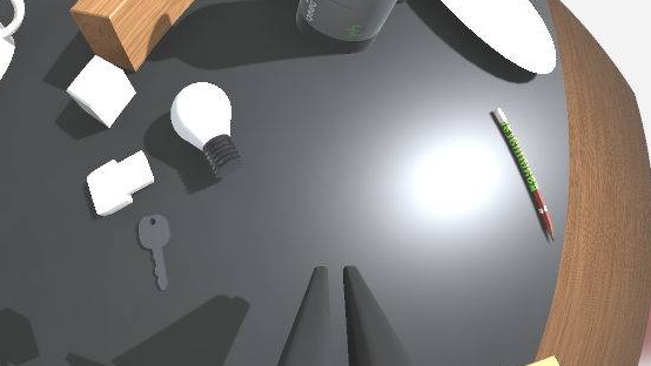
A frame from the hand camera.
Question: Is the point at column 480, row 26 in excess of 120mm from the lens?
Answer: yes

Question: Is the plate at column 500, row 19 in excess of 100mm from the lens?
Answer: yes

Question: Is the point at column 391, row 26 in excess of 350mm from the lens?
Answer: no

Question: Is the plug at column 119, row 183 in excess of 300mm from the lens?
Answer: no

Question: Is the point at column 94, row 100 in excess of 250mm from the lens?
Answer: no

